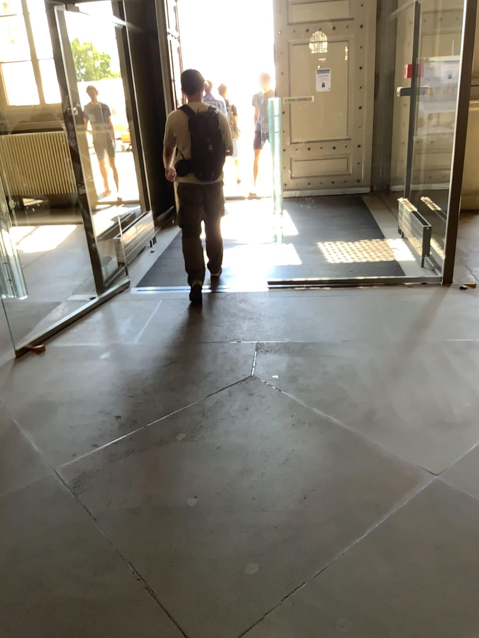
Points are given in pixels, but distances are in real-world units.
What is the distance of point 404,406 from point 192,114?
2731 millimetres

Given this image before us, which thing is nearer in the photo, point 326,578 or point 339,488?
point 326,578

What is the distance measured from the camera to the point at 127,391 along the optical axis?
3.16m

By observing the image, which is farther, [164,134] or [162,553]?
[164,134]

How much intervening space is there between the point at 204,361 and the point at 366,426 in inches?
46.4

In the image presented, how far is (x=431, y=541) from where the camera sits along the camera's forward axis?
2012mm

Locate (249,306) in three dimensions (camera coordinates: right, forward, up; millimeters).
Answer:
(88, 4234, 43)

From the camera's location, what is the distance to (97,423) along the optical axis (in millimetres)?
2867

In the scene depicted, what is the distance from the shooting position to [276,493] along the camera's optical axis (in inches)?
90.7

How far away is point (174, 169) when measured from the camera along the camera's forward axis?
441 cm

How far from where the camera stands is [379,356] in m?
3.36

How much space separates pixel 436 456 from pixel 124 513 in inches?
55.6

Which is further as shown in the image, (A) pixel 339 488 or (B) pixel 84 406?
(B) pixel 84 406

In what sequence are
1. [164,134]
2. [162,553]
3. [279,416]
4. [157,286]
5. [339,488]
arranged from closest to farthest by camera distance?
[162,553]
[339,488]
[279,416]
[164,134]
[157,286]

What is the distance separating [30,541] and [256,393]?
1388 mm

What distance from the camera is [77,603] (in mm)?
1872

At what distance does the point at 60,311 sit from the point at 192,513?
2.59 metres

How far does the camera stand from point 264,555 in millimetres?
2004

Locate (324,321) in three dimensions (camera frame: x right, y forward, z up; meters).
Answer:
(0.63, 3.89, -0.07)

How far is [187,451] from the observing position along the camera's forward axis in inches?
103

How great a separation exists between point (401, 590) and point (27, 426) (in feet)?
6.69

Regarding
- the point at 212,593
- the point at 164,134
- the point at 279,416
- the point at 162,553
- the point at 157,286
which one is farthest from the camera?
the point at 157,286

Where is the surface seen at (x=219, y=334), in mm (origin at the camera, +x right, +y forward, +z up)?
(-135, 3811, -157)
